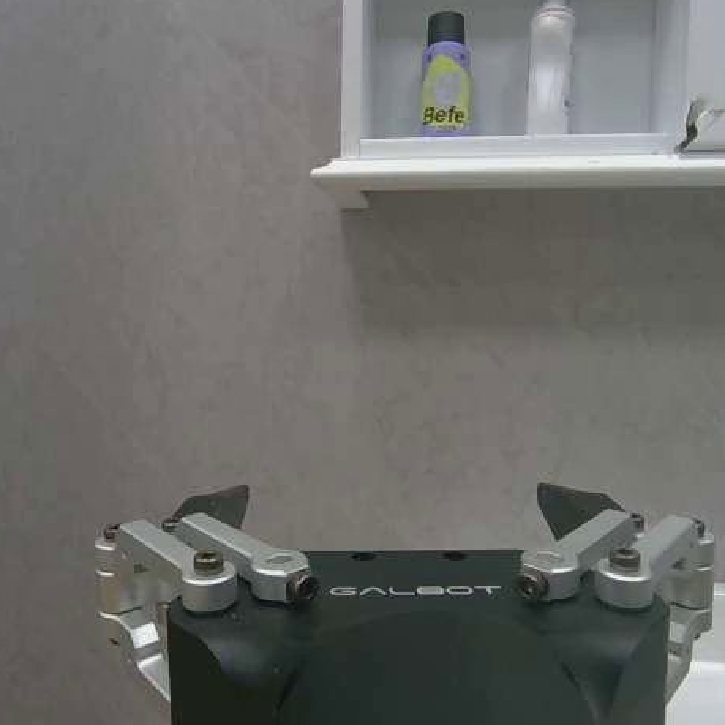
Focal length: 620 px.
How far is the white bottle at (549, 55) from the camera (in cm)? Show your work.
Actual span ≈ 3.7 cm
Opposite edges: (529, 55), (572, 57)
Span in pixels = √((572 - 529)² + (57 - 55)²) = 43 px
Distance = focal length × actual span / span in pixels = 620 × 3.7 / 43 = 53.3 cm
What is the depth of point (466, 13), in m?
0.610
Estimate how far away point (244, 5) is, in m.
0.639
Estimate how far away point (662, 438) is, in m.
0.601
